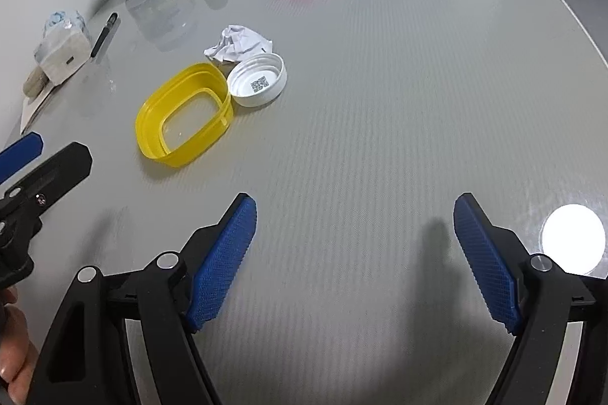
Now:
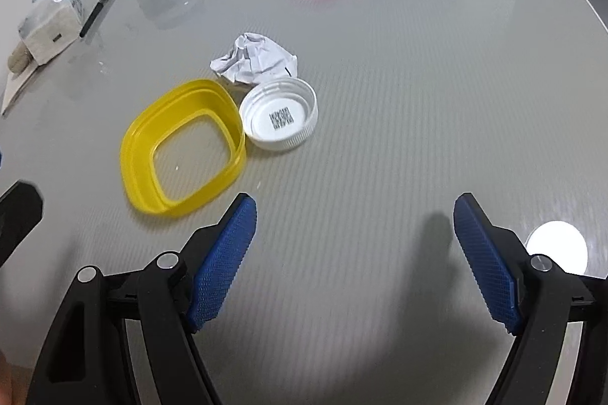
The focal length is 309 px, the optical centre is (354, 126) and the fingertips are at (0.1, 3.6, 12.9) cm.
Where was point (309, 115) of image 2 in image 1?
[280, 78]
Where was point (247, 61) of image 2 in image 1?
[232, 45]
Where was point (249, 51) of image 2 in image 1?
[233, 38]
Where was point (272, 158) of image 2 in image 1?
[254, 113]
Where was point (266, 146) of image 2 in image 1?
[247, 103]
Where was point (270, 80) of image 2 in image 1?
[250, 57]
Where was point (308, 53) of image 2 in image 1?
[290, 50]
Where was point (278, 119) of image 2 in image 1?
[257, 85]
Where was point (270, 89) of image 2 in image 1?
[251, 64]
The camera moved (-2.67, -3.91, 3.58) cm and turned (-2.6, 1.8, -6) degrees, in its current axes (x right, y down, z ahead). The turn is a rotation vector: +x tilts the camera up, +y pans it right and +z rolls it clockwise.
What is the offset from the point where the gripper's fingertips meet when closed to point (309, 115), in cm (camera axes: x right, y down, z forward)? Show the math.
Match in image 1: (280, 78)
Lens distortion: small
With the camera's turn undone = (280, 78) rotated by (2.6, -1.8, 6) degrees = (275, 55)
Parallax in y = 55 - 115 = -60 px
Pixels from centre = 55 - 126 = -71 px
Depth = (focal length * move down - pixels from centre * move ahead) / parallax = (309 * (-3.91) - (-71) * 3.58) / (-60) = (-1208.19 - (-254.18)) / (-60) = -954.01 / (-60) = 15.9 cm
Right of the camera = (x - centre x) * depth / focal length = (309 - 354) * 15.9 / 309 = -2.3 cm
Down from the camera = (y - centre y) * depth / focal length = (115 - 126) * 15.9 / 309 = -0.6 cm
Offset = (right, down, depth) - fingertips = (-2.3, -0.6, 15.9) - (0.1, 3.6, 12.9) = (-2.4, -4.2, 3.0) cm
Between the fingers? no
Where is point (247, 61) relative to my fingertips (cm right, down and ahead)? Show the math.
Match in image 1: (232, 45)
Lens distortion: too large to triangulate
Depth by eye ≈ 15.8 cm
Right of the camera ≈ -5.8 cm
Down from the camera ≈ -3.5 cm
Offset = (right, down, depth) - fingertips = (-5.8, -3.5, 15.8) - (0.1, 3.6, 12.9) = (-5.9, -7.1, 2.9) cm
Between the fingers? no
